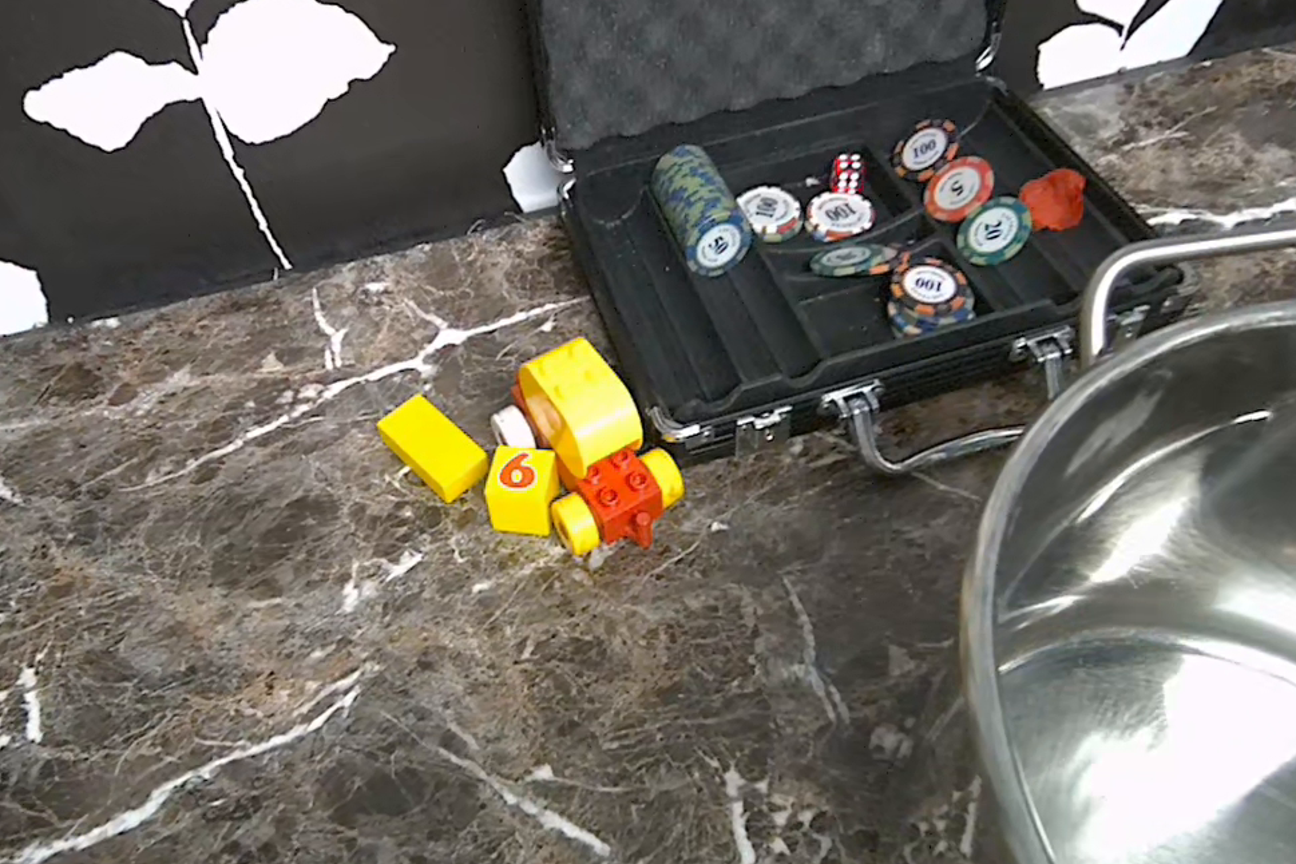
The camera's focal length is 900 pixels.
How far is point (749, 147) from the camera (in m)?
0.558
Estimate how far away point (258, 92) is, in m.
0.519
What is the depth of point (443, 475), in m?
0.454
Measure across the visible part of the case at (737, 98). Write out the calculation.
Actual size ≈ 29.6 cm
Edge pixels: (544, 141), (993, 43)
Apparent size = √((993 - 544)² + (141 - 43)²) = 460 px
